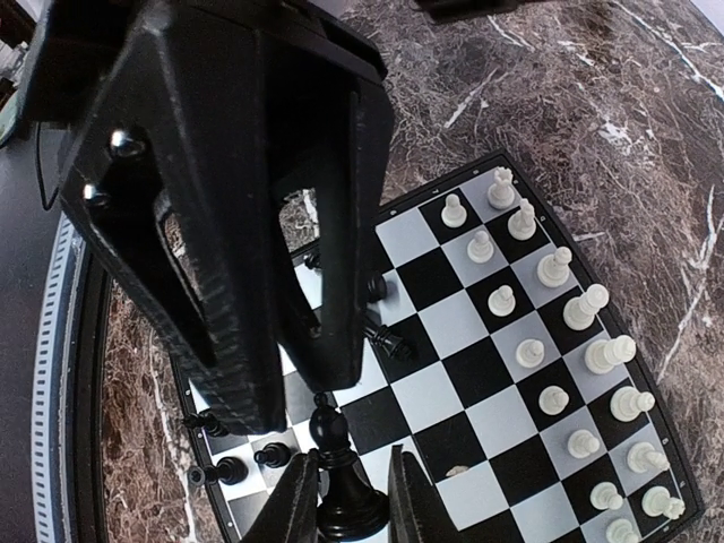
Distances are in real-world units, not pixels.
How long would a straight line from pixel 123,496 to pixel 256,291 be?
Answer:
30.7cm
Not the pixel distance, the real one: how far is pixel 43,117 from pixel 519,184?
Answer:
25.2cm
Pixel 442,362 to pixel 436,249, how far?
Answer:
7.0cm
Please tell me the depth of pixel 123,496 as seen from the camera.
Answer:
24.5cm
Please report the distance between the lens and pixel 442,362.
Answer:
21.1cm
Which one's nearer, pixel 256,291 or pixel 91,363?
Answer:
pixel 256,291
distance camera pixel 436,249
Answer:
23.6cm
